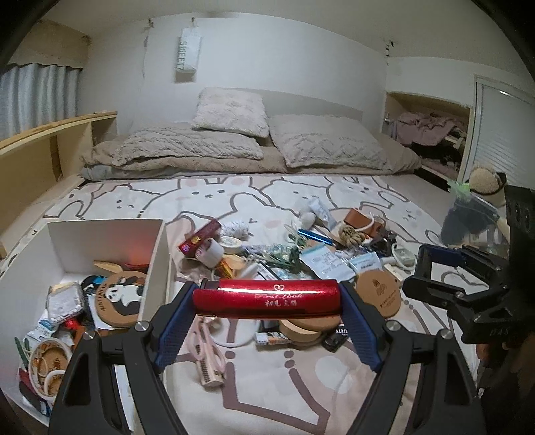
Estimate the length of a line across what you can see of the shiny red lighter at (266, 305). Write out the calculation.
Physical size ≈ 2.1 cm
Opposite edges: (266, 280), (266, 319)
Size in the image = 319 − 280 = 39 px
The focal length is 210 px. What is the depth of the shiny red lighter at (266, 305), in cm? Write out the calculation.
Distance from the camera = focal length × physical size / size in the image = 210 × 2.1 / 39 = 11.3 cm
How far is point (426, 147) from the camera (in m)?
1.04
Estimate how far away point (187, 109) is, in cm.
101.8
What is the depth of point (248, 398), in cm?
17.7
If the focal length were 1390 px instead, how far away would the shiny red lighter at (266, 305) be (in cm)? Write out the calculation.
Distance from the camera = focal length × physical size / size in the image = 1390 × 2.1 / 39 = 74.8 cm
